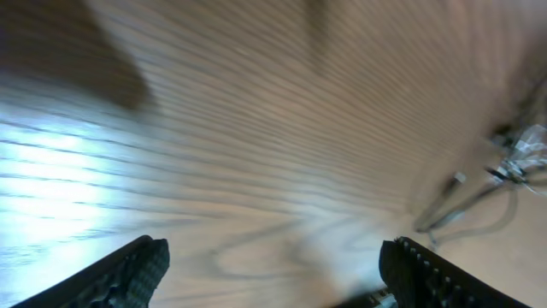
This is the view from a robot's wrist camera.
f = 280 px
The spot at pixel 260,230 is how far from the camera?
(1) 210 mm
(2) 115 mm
(1)

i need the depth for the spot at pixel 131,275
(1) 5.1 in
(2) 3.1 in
(2)

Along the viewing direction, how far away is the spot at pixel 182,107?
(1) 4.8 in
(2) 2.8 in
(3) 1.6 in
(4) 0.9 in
(1)

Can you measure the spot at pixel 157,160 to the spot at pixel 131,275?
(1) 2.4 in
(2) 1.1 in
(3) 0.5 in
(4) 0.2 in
(1)

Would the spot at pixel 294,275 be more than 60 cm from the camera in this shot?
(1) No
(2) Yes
(1)

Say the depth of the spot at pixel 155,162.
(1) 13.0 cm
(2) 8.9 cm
(1)

